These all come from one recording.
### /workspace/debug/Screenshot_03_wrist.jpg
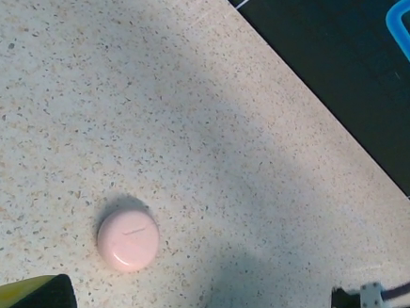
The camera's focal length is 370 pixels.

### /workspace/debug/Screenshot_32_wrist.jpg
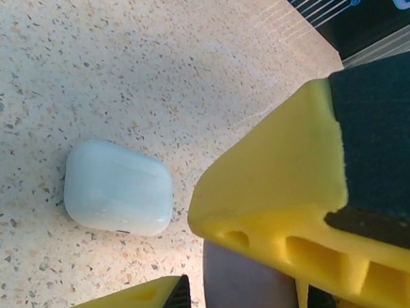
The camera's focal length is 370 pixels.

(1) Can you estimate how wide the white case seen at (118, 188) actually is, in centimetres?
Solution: about 5.6 cm
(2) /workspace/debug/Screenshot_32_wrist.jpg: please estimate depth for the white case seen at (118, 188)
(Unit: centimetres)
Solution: about 17.6 cm
